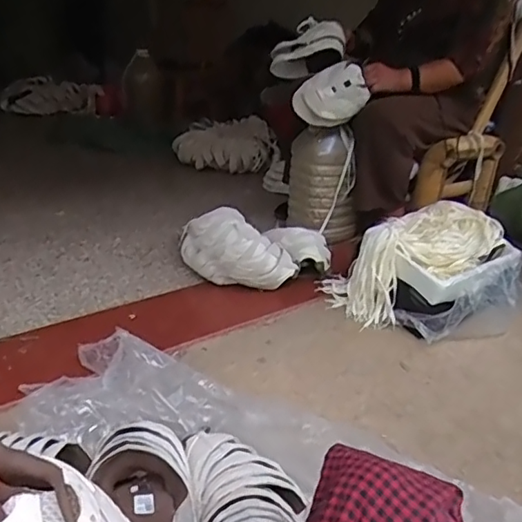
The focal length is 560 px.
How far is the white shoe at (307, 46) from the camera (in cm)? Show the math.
Opposite edges: (269, 70), (343, 29)
True span across the view: about 24.8 cm
Span in pixels = sqrt((343 - 269)^2 + (70 - 29)^2) = 85 px
Distance = focal length * true span / span in pixels = 560 * 24.8 / 85 = 163.4 cm
